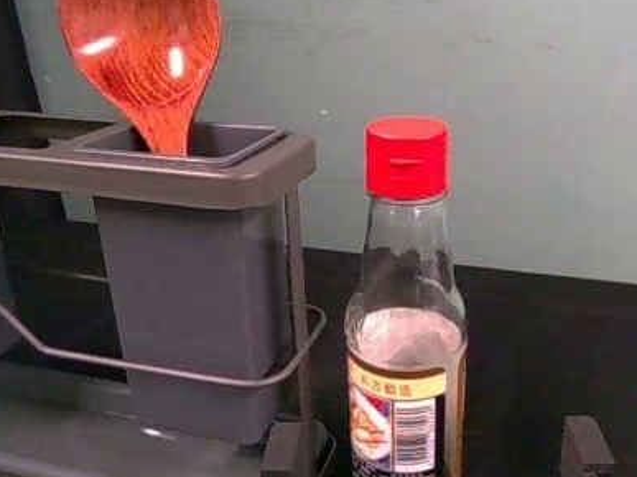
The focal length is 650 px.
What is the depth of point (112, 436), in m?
0.314
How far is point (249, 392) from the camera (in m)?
0.250
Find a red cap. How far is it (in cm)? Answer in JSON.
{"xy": [407, 147], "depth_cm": 21.1}
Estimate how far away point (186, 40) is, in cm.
25.5
